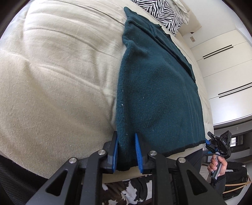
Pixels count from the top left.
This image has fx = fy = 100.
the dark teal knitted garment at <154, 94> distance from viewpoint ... 157 millimetres.
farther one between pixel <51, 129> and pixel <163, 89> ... Pixel <163, 89>.
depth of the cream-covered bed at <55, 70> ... 74 millimetres.
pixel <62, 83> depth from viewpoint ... 78 millimetres.
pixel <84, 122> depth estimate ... 84 millimetres.
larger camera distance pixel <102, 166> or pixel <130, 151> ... Pixel <130, 151>.
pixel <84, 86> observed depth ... 92 millimetres.
